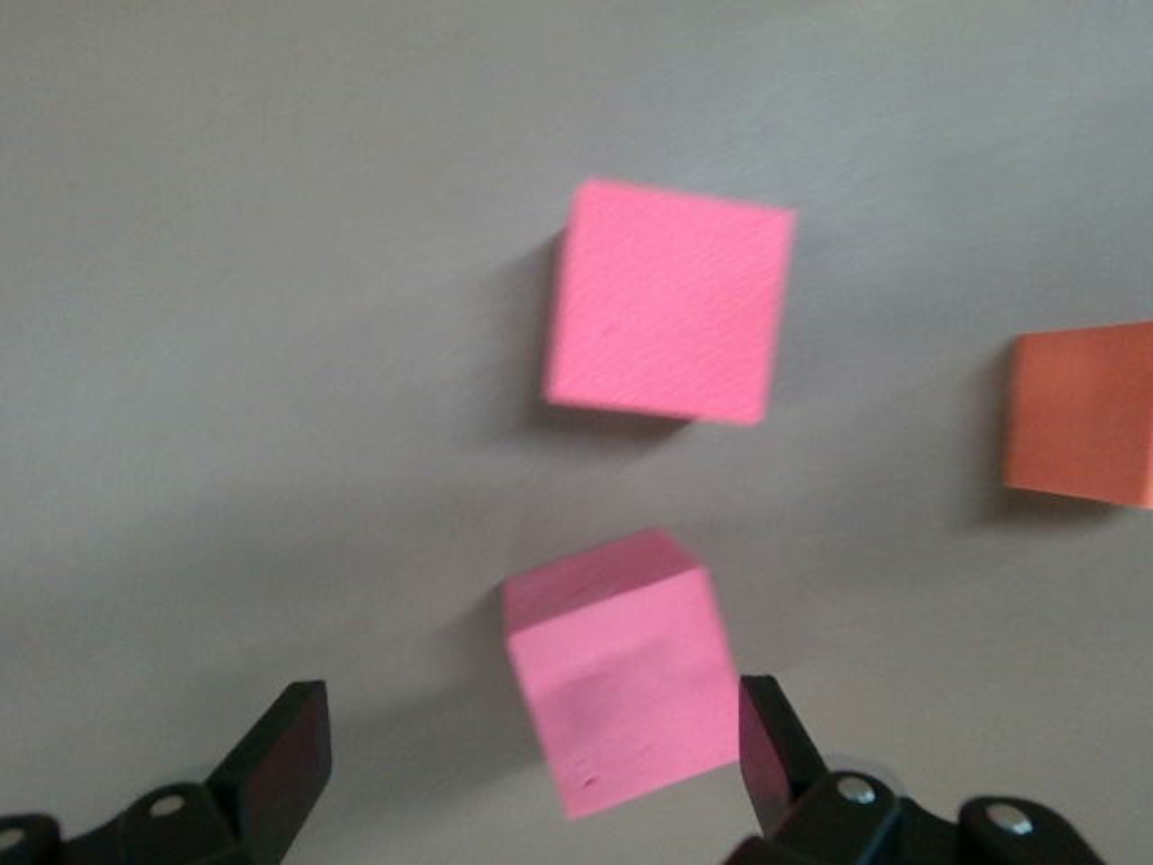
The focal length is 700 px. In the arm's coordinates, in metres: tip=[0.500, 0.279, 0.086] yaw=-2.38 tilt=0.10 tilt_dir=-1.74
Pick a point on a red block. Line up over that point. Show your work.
Red block: at (620, 694)
Going straight down, the gripper lands at: (532, 644)
Gap right in the picture ≈ 0.025 m
Gap up in the picture ≈ -0.016 m
Picture right, in the arm's axes = (cos(yaw), sin(yaw)) = (cos(-2.38), sin(-2.38)) = (-0.724, -0.690)
Picture up, in the arm's axes = (-sin(yaw), cos(yaw)) = (0.690, -0.724)
Move = gap right * picture right + gap up * picture up = 0.025 * (-0.724, -0.690) + (-0.016) * (0.690, -0.724) = (-0.029, -0.006) m
Goal = tip + move = (0.500, 0.279) + (-0.029, -0.006) = (0.471, 0.273) m
Length of the move = sqrt((-0.029)^2 + (-0.006)^2) = 0.030 m
Already lined up (within 0.02 m)? 0.030 >= 0.02, so no
